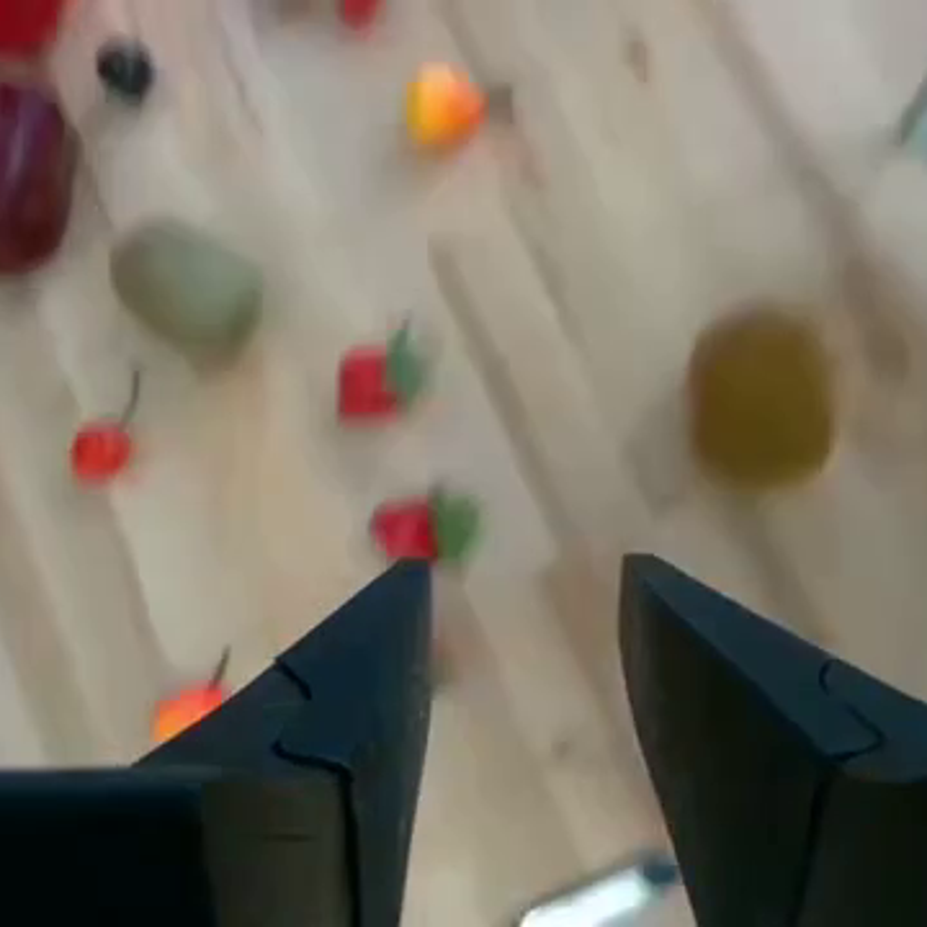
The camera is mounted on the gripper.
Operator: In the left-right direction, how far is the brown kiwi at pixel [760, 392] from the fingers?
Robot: 10.1cm to the right.
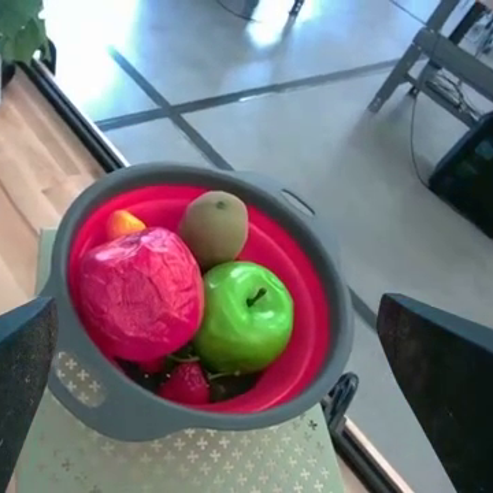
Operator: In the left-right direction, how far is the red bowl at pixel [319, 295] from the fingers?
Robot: 8.4cm to the right.
